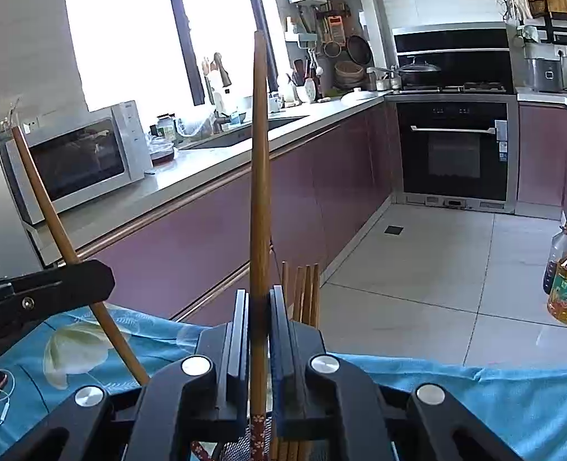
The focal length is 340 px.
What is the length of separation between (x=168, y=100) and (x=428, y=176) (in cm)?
173.3

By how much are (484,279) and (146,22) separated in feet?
7.02

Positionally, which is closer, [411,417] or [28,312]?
[411,417]

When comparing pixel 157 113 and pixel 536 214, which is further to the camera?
pixel 536 214

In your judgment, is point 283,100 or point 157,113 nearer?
point 157,113

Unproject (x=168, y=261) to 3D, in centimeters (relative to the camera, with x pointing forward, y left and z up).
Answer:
(91.8, 32.0, -8.9)

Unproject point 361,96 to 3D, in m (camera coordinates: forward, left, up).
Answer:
(2.005, -0.501, 0.830)

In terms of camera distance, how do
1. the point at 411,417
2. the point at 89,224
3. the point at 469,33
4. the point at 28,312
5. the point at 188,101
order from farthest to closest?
1. the point at 469,33
2. the point at 188,101
3. the point at 89,224
4. the point at 28,312
5. the point at 411,417

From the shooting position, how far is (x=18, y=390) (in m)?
0.35

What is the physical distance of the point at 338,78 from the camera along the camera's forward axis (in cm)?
251.5

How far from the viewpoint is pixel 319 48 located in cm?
234.5

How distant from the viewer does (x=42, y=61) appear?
3.090ft

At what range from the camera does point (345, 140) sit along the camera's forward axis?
5.722 feet

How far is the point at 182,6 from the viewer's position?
1559 millimetres

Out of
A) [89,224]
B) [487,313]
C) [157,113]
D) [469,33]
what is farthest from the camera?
[469,33]

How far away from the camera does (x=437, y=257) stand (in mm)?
1741

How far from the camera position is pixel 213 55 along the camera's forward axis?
1.36m

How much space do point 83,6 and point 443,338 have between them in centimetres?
211.2

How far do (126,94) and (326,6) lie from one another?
1.83m

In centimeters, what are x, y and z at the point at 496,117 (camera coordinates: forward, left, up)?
(172.7, -132.2, 66.6)

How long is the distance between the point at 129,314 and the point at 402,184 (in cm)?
219.2

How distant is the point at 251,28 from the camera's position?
2088mm

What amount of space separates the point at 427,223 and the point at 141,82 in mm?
1874
